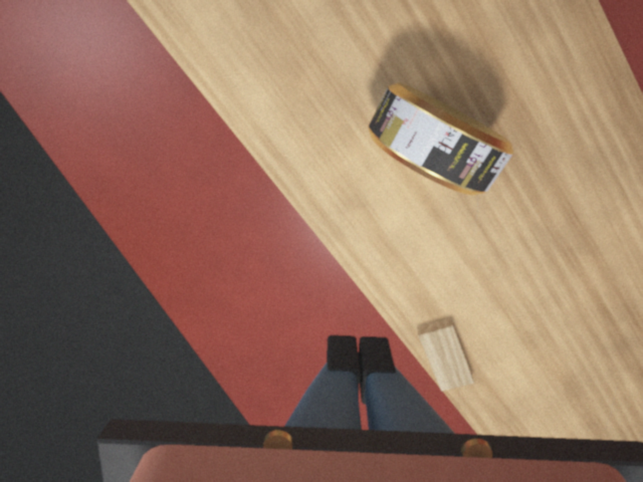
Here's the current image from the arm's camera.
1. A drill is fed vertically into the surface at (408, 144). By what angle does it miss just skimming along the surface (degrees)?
60
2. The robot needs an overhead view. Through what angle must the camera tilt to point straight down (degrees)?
26
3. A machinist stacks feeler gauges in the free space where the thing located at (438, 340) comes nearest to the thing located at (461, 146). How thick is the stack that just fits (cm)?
13.1
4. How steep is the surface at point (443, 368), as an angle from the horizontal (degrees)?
0
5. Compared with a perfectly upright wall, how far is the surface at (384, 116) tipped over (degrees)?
24
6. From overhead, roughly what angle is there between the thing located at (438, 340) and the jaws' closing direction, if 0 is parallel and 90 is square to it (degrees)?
65
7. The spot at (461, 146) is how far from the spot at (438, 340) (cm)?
19.6
